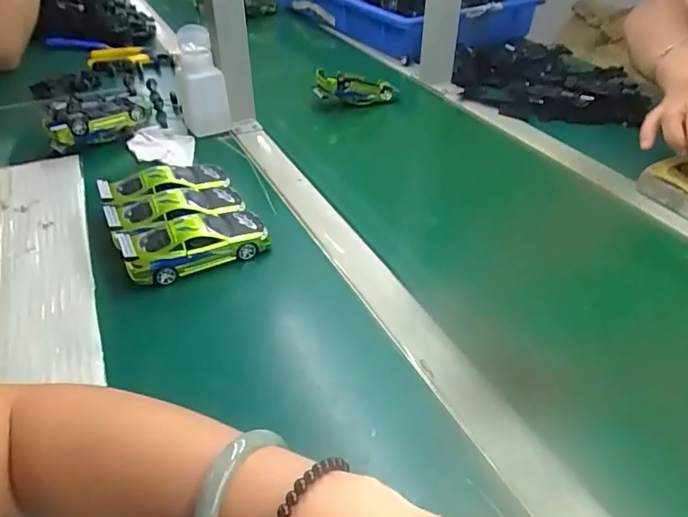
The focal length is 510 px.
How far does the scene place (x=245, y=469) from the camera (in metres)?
0.24

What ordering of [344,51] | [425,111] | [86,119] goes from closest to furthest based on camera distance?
1. [86,119]
2. [425,111]
3. [344,51]

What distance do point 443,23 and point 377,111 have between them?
0.19m

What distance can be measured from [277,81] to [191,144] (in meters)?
0.29

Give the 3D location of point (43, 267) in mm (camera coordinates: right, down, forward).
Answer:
(-287, 9, 492)

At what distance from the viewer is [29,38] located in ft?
3.02

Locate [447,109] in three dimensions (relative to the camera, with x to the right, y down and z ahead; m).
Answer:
(0.164, -0.236, 0.799)

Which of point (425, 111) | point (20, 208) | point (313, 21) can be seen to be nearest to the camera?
point (20, 208)

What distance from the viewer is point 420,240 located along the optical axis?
1.02m

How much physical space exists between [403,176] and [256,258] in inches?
19.26

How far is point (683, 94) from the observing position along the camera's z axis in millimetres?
530

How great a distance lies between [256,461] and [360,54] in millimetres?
860

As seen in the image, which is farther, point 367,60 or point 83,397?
point 367,60

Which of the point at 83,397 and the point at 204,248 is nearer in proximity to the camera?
the point at 83,397

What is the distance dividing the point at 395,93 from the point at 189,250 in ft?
1.53

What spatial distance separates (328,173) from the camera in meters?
0.88

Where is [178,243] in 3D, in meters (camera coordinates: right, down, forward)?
(-0.146, -0.014, 0.450)

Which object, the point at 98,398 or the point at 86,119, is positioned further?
the point at 86,119

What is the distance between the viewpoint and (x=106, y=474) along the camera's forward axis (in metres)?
0.26

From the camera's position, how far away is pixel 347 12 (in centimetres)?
100.3

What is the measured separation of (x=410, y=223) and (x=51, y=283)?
663mm

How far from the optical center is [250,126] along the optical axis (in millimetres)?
699

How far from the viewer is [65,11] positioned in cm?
104.3
